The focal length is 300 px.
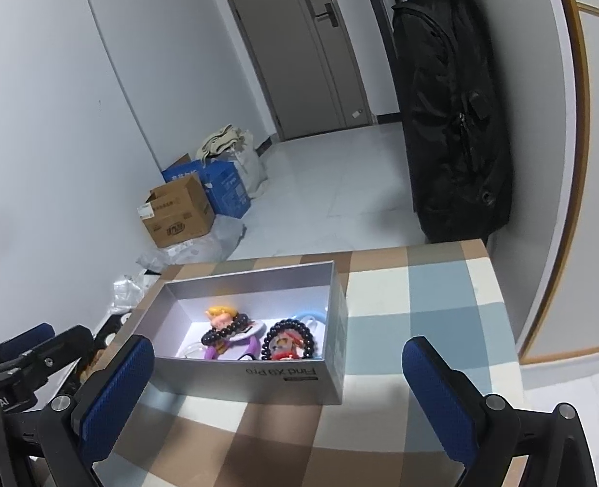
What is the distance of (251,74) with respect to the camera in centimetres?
224.4

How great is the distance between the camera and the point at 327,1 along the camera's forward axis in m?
1.738

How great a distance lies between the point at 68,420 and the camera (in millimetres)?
49

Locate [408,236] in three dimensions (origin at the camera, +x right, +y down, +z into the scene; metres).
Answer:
(0.397, -0.026, 1.029)

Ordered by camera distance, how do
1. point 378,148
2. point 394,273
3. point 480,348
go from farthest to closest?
1. point 378,148
2. point 394,273
3. point 480,348

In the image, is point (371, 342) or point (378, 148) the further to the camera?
point (378, 148)

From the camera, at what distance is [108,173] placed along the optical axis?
1.042 m

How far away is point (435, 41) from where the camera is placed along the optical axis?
28.8cm

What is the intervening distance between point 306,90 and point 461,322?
2463mm

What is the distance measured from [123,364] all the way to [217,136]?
1.526 m

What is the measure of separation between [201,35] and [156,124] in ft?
3.078

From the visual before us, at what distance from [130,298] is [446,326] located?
3.693 feet

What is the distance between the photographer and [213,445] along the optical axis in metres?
0.189

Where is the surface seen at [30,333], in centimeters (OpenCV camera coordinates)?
(-21.9, 7.2, 16.0)

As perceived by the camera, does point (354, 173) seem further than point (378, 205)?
Yes

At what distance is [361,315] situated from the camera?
26.7 cm

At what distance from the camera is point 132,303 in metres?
1.023

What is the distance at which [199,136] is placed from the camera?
5.457 feet

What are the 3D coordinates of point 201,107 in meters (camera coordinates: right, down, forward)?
(-0.612, -0.873, 1.681)

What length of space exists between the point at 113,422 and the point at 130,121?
1456 millimetres

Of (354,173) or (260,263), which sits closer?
(260,263)

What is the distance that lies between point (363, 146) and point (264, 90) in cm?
107.9

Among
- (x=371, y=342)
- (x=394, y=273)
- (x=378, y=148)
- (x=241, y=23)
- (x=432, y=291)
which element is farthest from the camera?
(x=241, y=23)
